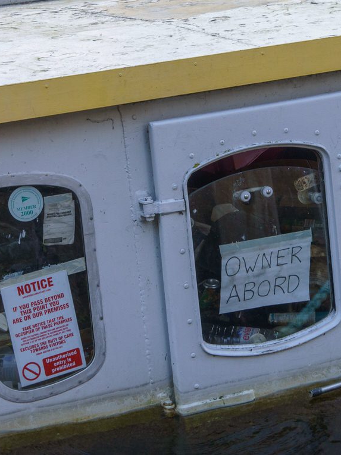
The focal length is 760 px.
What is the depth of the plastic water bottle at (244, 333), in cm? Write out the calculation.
Edge pixels: (202, 334), (277, 334)
Actual size ≈ 32.7 cm
Size in the image = 277 - 202 = 75 px
Depth = focal length * actual size / size in the image = 760 * 32.7 / 75 = 331.4 cm
